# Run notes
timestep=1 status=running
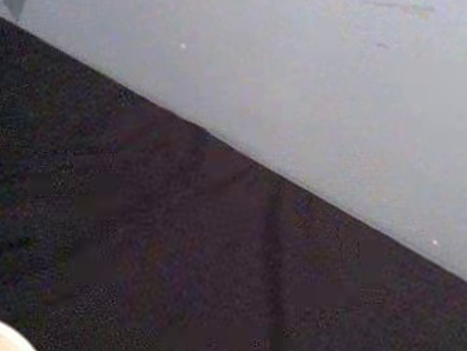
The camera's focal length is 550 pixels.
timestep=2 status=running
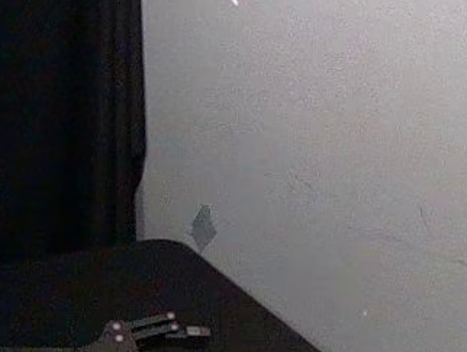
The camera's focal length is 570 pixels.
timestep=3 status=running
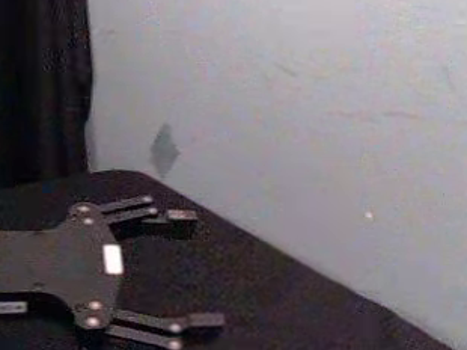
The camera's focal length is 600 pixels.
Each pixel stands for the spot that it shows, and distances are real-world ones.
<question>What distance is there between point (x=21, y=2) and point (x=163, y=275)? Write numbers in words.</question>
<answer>Fifty-two centimetres.</answer>
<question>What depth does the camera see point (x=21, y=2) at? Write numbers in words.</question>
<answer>Eighty-six centimetres.</answer>
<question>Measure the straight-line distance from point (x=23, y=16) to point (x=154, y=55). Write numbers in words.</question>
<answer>Twenty-four centimetres.</answer>
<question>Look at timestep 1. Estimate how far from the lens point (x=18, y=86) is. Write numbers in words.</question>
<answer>Sixty-two centimetres.</answer>
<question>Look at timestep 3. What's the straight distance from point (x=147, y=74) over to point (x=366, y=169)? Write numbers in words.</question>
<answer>Thirty-seven centimetres.</answer>
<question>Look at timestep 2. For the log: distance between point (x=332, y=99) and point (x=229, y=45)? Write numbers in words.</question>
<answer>Twenty-one centimetres.</answer>
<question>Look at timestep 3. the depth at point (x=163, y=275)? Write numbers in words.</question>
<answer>Fifty-seven centimetres.</answer>
